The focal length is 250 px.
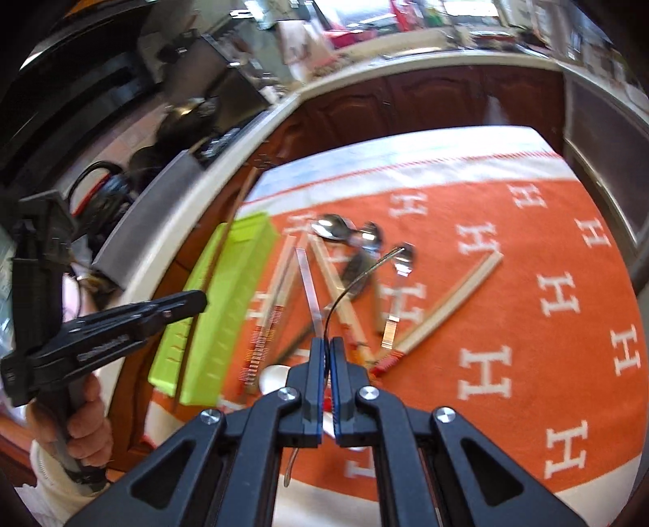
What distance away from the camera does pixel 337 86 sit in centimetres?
73.2

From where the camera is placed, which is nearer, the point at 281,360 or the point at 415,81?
the point at 281,360

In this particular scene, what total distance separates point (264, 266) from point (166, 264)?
22.1 cm

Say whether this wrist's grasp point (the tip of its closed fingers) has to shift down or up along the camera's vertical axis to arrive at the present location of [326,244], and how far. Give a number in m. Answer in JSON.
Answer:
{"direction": "up", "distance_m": 0.085}

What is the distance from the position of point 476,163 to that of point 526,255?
0.188 m

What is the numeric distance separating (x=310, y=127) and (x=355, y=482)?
109.1 centimetres

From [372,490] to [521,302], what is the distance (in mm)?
215

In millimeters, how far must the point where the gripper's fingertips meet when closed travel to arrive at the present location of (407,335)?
113

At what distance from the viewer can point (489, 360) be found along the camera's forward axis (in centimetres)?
17.1

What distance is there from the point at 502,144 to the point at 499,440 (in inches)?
17.60

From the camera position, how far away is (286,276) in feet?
1.089

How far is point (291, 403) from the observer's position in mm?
76

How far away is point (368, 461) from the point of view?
16.6 cm

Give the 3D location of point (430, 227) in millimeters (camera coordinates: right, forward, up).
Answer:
(129, 278, 64)

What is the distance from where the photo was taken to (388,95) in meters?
0.712

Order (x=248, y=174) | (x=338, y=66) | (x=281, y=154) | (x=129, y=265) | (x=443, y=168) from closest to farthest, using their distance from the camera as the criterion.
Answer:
(x=443, y=168)
(x=129, y=265)
(x=248, y=174)
(x=281, y=154)
(x=338, y=66)

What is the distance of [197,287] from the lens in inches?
14.42

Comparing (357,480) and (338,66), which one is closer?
(357,480)

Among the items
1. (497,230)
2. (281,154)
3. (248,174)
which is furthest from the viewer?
(281,154)

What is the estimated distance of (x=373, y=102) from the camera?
2.475ft

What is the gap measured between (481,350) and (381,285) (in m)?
0.126

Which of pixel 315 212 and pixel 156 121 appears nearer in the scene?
pixel 315 212

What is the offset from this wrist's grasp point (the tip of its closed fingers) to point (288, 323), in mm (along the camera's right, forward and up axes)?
(-44, 158, -14)

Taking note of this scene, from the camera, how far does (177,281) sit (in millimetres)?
451

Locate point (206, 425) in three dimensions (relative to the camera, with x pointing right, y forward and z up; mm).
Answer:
(-37, 61, -45)

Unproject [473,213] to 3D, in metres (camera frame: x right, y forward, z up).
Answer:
(0.185, 0.261, 0.083)

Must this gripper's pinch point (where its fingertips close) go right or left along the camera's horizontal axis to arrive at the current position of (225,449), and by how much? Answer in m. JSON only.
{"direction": "left", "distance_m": 0.033}
